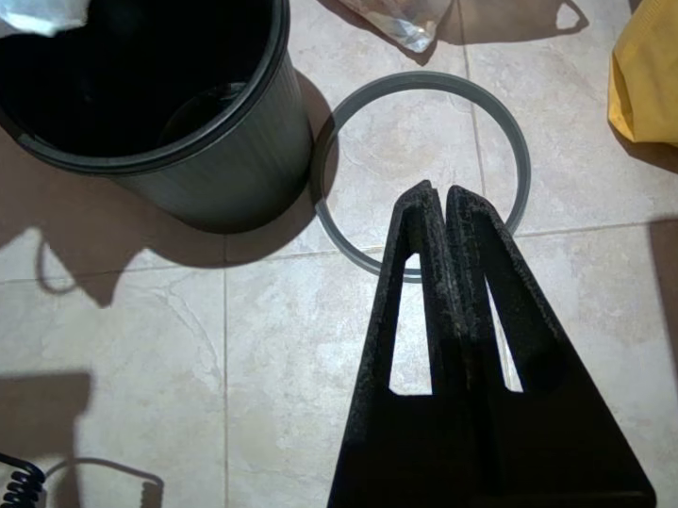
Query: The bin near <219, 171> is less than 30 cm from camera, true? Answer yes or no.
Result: no
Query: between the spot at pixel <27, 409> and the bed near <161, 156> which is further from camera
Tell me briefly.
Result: I can't tell, because I don't see any bed.
